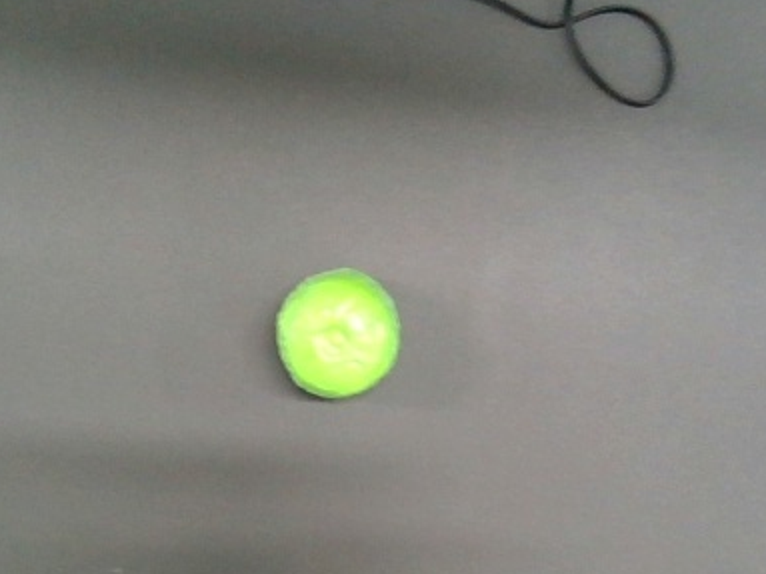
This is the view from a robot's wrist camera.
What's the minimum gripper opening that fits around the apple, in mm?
Close to 70 mm.
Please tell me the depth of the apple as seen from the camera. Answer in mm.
About 416 mm from the camera.
